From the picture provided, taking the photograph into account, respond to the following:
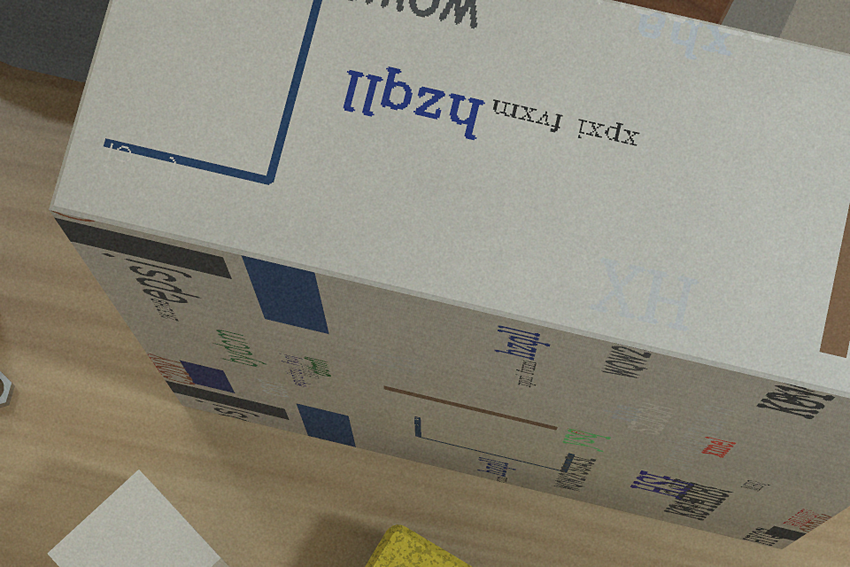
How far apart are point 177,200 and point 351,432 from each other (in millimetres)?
184

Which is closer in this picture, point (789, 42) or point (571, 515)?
point (789, 42)

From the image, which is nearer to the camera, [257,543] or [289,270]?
[289,270]

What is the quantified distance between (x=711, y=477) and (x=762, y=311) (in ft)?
0.39

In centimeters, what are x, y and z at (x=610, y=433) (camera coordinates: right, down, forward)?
(4.0, 3.2, 46.1)

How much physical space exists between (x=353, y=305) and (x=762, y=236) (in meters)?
0.08

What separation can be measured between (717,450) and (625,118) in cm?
9.8

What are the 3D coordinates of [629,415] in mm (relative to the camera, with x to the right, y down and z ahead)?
(42, 27, 434)

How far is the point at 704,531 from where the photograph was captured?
0.57m

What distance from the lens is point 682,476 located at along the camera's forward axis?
0.49m

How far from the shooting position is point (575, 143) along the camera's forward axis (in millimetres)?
379

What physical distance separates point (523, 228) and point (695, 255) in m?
0.03

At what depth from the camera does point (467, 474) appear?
1.887ft

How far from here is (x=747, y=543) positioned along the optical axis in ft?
1.87

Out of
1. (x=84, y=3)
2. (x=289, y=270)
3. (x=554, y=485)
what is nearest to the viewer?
(x=289, y=270)

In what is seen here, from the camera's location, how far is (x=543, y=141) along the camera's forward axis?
0.38m

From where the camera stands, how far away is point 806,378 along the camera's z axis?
1.212ft

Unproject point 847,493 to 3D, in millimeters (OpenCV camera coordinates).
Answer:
(92, 45, 461)

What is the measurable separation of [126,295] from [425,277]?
0.09 m

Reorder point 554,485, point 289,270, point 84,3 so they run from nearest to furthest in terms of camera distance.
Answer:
1. point 289,270
2. point 554,485
3. point 84,3

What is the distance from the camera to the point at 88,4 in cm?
59.2

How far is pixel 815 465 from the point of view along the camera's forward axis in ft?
1.44
